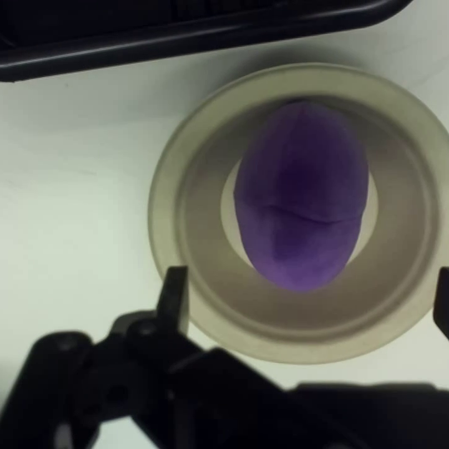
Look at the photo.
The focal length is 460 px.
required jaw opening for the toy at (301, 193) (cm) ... 5.8
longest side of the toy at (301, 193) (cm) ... 8.3
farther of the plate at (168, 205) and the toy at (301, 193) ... plate
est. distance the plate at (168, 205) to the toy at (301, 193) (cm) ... 8.1
